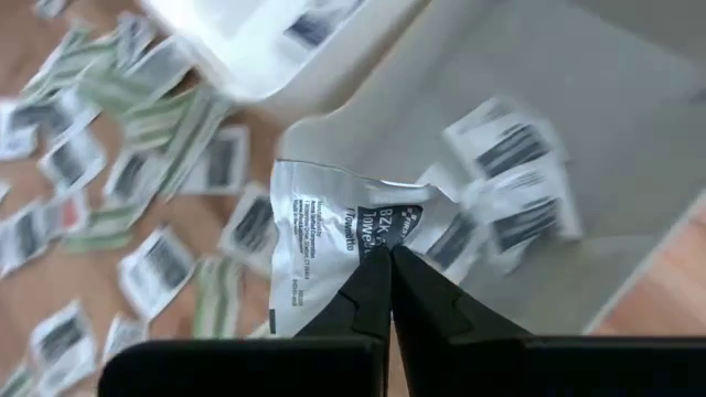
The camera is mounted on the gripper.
From the camera's point of view, which is nearer: point (57, 342) or point (620, 89)? Answer: point (620, 89)
How far do you reckon point (57, 342) is from the grey tray at (601, 143)? Answer: 15.3 in
What's the as-the-crow-flies distance from point (85, 245) to point (663, 239)? Answer: 15.0 in
How far away from the viewer does the grey tray at (601, 143) sit? Answer: 7.5 in
